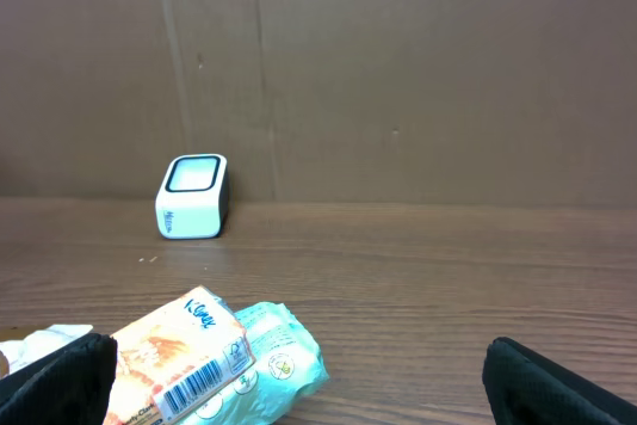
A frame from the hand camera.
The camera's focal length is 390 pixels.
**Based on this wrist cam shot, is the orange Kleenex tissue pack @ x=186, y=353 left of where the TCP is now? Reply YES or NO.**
YES

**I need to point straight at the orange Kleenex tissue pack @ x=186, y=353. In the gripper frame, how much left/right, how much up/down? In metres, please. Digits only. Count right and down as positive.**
-0.052, 0.061

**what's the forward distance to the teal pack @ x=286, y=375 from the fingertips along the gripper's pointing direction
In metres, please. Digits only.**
0.066

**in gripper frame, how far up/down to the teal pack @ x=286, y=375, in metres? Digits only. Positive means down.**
0.078

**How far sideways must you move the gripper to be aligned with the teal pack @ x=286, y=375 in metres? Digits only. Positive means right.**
-0.007

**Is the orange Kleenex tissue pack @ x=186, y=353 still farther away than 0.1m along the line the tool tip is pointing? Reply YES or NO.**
NO

